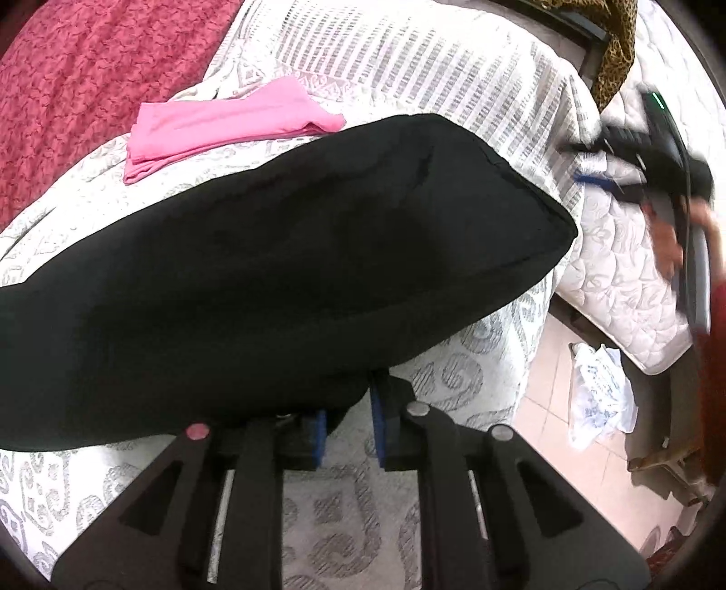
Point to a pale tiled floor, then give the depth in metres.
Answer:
(567, 363), 0.826 metres

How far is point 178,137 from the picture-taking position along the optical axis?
25.6 centimetres

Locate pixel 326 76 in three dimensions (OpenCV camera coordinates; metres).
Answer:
(-0.040, -0.314, 0.323)

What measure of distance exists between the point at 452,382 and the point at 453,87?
345 mm

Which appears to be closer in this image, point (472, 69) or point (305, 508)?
point (305, 508)

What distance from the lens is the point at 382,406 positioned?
8.4cm

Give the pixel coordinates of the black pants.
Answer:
(282,272)

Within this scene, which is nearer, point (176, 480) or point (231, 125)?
point (176, 480)

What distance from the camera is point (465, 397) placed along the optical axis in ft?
0.42

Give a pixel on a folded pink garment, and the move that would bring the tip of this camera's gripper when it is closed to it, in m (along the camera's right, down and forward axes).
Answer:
(227,123), offset (-0.158, -0.245, 0.151)

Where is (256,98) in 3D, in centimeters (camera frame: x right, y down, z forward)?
(-14.0, -27.5, 31.6)

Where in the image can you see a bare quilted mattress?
(626, 291)

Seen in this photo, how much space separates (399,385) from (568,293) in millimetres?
1005

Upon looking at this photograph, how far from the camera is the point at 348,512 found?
0.09 m

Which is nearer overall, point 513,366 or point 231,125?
point 513,366

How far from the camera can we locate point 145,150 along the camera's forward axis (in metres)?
0.23

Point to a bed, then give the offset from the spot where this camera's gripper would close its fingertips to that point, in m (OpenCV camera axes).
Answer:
(454, 59), offset (0.129, -0.329, 0.118)

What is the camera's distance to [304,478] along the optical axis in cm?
9.3

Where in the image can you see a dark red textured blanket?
[82,77]

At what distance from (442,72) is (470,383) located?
35.8cm

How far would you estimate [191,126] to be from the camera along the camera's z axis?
0.27m

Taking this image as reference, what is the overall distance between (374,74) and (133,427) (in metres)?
0.44

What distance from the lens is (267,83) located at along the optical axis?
0.33 m
